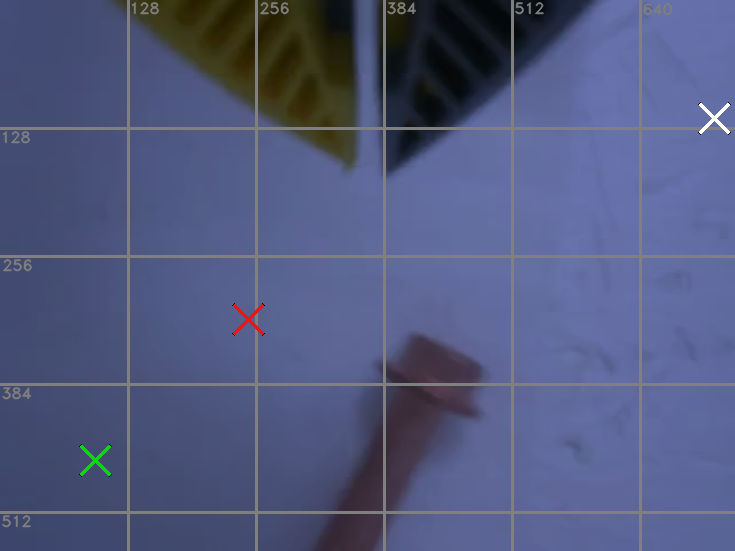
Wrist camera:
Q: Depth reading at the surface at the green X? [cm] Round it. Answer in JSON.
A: {"result_cm": 23}
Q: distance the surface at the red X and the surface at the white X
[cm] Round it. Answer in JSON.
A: {"result_cm": 21}
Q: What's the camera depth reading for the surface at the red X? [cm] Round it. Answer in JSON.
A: {"result_cm": 22}
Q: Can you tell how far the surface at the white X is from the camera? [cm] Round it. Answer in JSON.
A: {"result_cm": 21}
